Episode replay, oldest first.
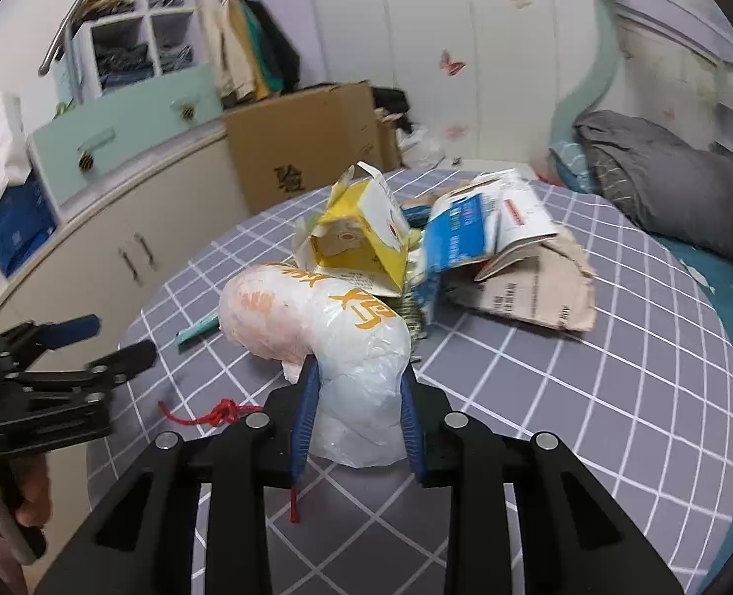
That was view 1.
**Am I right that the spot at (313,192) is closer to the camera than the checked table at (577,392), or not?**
no

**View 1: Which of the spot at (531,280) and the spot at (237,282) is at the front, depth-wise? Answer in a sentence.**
The spot at (237,282) is closest.

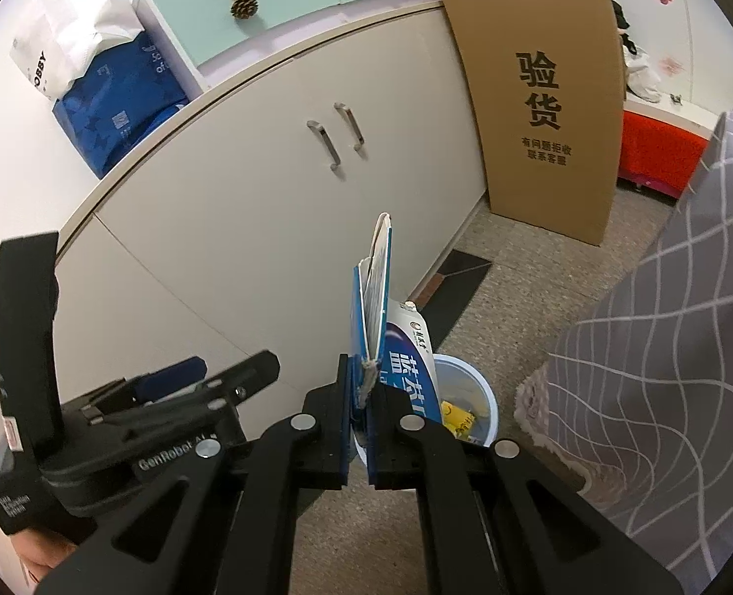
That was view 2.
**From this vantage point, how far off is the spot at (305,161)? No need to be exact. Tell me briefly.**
466 millimeters, roughly.

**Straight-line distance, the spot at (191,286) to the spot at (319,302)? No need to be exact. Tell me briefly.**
Best guess: 270 millimeters.

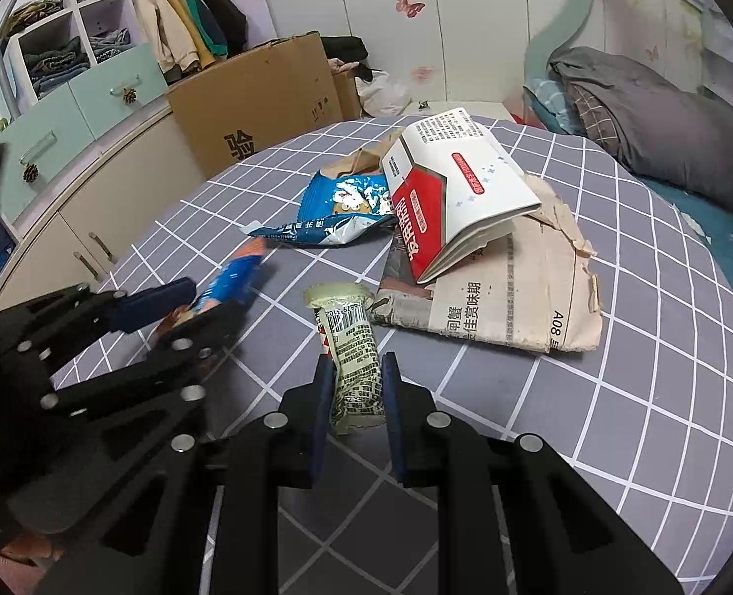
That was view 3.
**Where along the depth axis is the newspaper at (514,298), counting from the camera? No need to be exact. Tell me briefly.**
121 millimeters or so.

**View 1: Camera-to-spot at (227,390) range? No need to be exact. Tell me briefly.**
About 172 millimeters from the camera.

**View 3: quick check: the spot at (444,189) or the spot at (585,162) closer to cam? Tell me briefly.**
The spot at (444,189), by the look of it.

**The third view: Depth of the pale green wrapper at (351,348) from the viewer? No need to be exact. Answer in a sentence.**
The depth is 125 millimeters.

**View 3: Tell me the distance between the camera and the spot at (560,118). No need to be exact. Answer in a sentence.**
I'd say 805 millimeters.

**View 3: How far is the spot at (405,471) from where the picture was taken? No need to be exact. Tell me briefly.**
64 millimeters or so.

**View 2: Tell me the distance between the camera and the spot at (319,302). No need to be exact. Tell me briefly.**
614 millimeters from the camera.

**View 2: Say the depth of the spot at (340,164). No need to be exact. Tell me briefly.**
520 millimeters, roughly.

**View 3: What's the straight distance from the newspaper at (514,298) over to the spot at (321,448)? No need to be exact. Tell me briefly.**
Roughly 97 millimeters.

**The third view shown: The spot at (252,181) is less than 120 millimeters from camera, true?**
no

